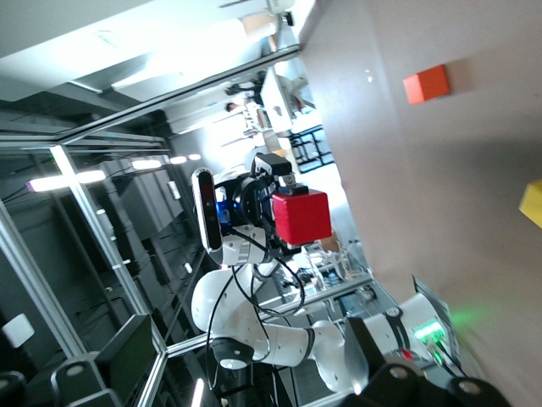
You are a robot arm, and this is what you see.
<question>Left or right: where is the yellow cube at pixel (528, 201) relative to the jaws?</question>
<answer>Right</answer>
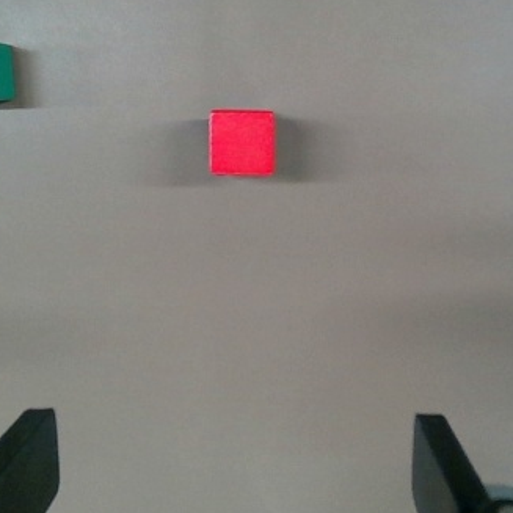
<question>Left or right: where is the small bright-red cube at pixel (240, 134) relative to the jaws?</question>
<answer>Left</answer>
